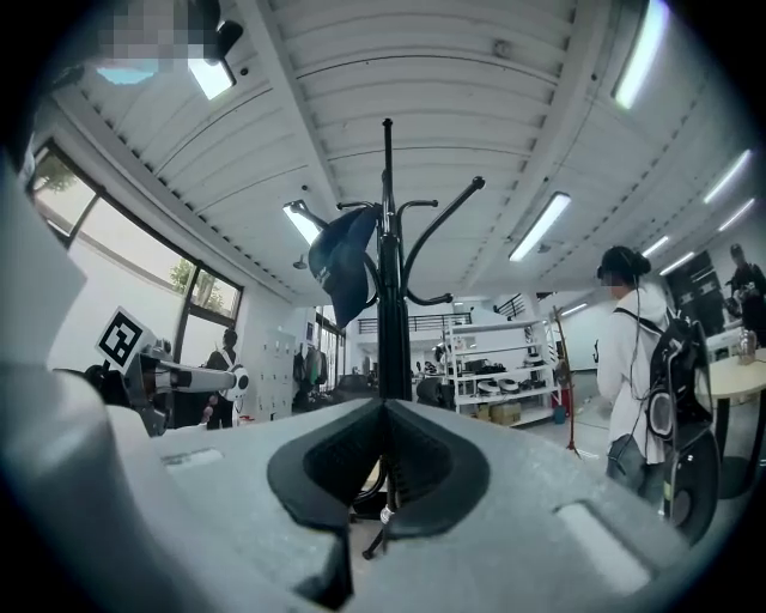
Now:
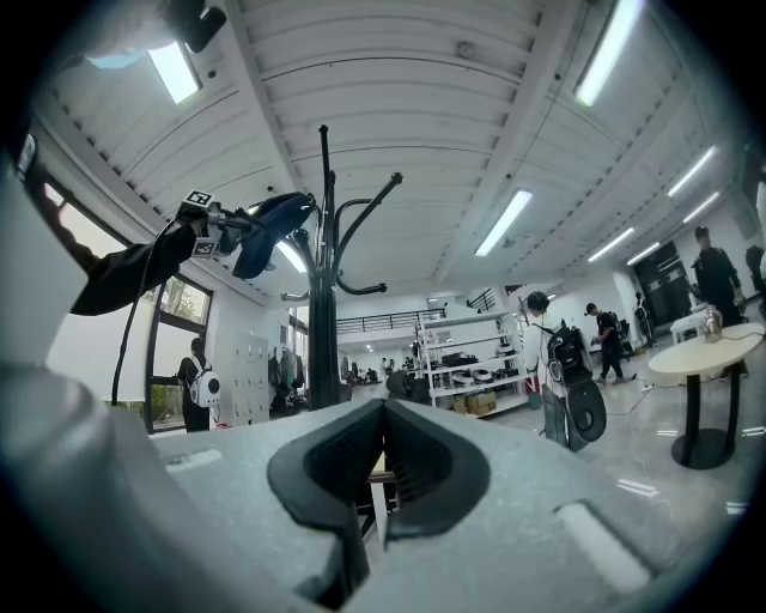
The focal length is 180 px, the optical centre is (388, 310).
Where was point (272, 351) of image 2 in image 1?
[298, 347]
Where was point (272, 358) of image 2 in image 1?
[298, 354]
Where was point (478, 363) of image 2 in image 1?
[505, 372]
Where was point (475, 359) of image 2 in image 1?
[503, 368]
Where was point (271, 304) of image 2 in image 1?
[299, 301]
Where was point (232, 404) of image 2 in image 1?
[256, 397]
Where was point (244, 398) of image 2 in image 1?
[269, 392]
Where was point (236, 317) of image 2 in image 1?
[265, 313]
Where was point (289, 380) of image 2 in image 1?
[312, 376]
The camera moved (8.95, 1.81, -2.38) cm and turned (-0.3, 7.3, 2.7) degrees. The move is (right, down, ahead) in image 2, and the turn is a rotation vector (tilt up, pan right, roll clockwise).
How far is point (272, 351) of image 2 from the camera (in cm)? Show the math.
Same point in image 1: (298, 347)
Lens distortion: too large to triangulate
Estimated depth: about 363.3 cm
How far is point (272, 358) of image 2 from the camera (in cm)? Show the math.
Same point in image 1: (298, 354)
Lens distortion: too large to triangulate
Estimated depth: about 348.4 cm
